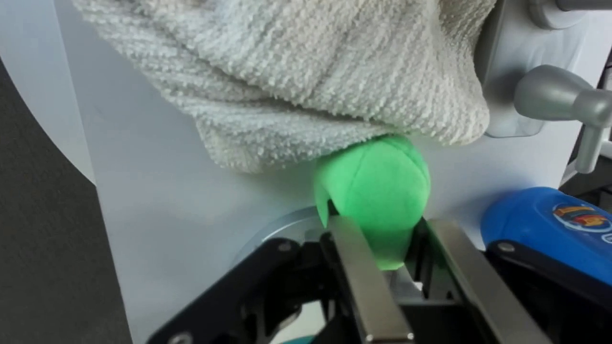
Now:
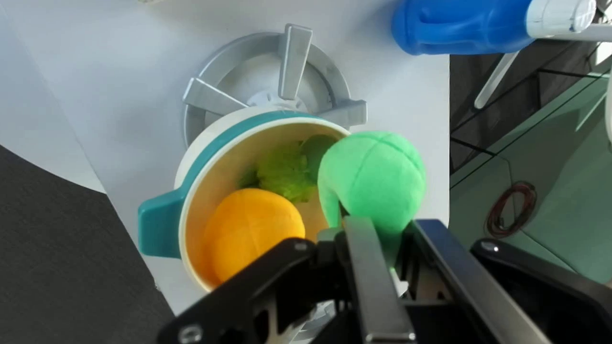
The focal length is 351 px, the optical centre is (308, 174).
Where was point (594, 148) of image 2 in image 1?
out of view
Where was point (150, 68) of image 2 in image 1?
[216, 219]
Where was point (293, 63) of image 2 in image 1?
hidden
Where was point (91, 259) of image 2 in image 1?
[105, 244]
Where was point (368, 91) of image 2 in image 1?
hidden
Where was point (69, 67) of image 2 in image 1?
[136, 207]
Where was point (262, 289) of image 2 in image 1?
on the gripper
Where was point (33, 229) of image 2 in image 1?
[64, 201]
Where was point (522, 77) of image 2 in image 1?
[582, 191]
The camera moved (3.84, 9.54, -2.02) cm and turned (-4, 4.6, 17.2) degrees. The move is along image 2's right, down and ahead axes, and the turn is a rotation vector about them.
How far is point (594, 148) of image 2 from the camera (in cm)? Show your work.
In image 1: out of view, so can't triangulate
Depth ≈ 190.5 cm
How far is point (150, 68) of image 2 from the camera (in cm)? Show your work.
In image 1: (216, 219)
Lens distortion: small
Without the rotation = (216, 219) rotated by (4, -4.6, -17.2) degrees = (201, 225)
Shift in y = 225 - 68 = 157 px
Pixels from centre = 225 - 174 = 51 px
Depth = (focal length · move down - pixels from centre · move ahead) / shift = (351 · 9.54 - 51 · (-2.02)) / 157 = (3348.54 - (-103.02)) / 157 = 3451.56 / 157 = 22.0 cm
